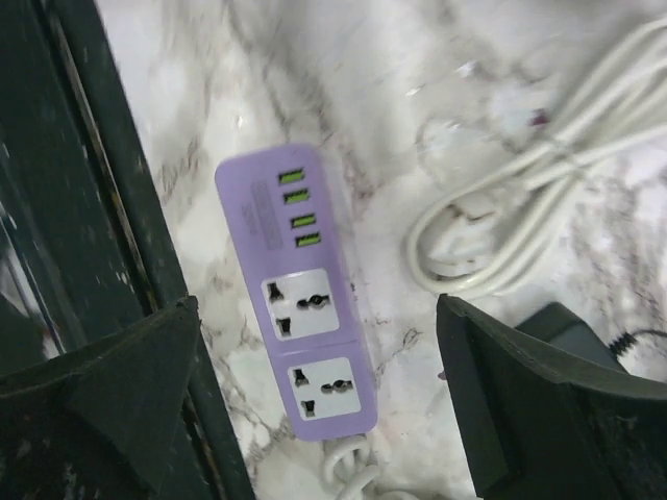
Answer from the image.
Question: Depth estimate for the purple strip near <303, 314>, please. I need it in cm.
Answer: 20.8 cm

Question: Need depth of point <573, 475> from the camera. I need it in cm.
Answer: 6.7 cm

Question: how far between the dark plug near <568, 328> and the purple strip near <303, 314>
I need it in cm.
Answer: 13.3 cm

